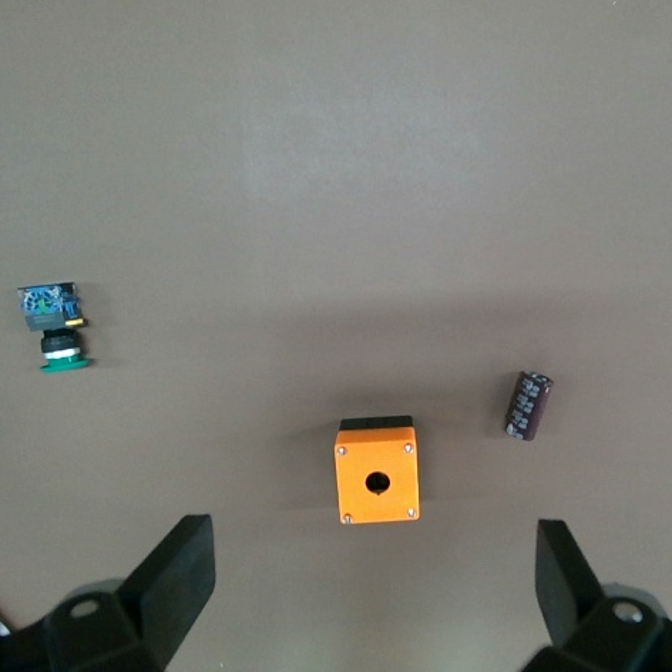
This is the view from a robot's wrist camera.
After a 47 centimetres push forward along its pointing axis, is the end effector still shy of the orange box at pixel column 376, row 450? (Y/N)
N.
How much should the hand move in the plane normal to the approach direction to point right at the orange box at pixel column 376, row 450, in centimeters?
2 centimetres left, 8 centimetres down.
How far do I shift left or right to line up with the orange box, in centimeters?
2 centimetres left.
